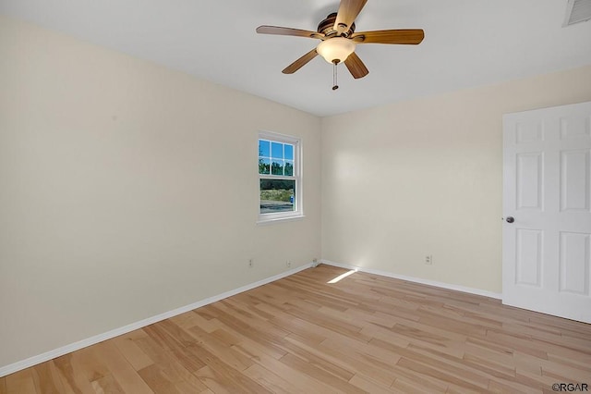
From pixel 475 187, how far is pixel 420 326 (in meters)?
1.86

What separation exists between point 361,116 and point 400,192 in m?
1.33

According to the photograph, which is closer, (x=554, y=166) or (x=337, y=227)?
(x=554, y=166)

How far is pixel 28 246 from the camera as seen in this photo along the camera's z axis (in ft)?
6.58

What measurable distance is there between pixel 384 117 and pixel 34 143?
12.9ft

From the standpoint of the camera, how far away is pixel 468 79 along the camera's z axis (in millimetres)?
3023

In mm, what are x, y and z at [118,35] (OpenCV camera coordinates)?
(-1429, -1302, 2166)

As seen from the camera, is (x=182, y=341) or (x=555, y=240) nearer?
(x=182, y=341)

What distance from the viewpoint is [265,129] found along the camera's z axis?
3.72m

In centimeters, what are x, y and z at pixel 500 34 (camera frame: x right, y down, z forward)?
(164, -130, 215)

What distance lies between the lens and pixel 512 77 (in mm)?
2967

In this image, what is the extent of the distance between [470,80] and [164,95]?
11.1 ft

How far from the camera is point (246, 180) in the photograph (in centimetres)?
350

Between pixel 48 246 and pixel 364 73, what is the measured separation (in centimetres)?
291

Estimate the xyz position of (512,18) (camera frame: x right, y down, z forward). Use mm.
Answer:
(1576, -1293, 1950)

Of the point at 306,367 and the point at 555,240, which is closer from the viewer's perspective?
the point at 306,367

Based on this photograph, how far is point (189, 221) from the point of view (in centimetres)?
293

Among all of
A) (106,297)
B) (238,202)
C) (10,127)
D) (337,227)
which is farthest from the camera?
(337,227)

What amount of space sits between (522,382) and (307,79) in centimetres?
317

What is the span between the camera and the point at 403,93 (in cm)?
350

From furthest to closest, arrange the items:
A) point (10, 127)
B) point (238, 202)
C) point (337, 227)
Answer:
point (337, 227)
point (238, 202)
point (10, 127)

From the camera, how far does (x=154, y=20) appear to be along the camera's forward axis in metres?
1.98

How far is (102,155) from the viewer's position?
7.68 ft
